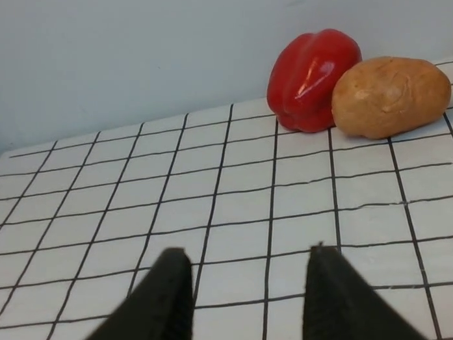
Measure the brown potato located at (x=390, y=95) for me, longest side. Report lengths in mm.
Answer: It comes to about 91 mm.
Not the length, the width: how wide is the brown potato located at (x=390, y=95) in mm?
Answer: Approximately 61 mm.
